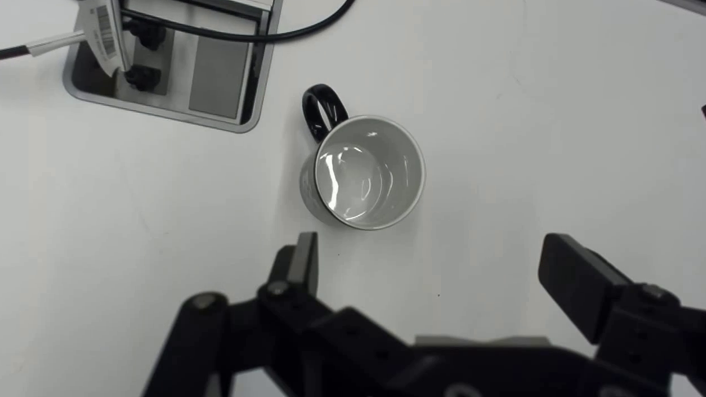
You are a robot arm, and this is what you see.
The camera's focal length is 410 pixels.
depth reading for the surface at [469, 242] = 41 cm
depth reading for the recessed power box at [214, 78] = 37 cm
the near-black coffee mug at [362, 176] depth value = 39 cm
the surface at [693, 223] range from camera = 47 cm
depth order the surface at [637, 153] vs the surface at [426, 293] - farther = The surface at [637, 153]
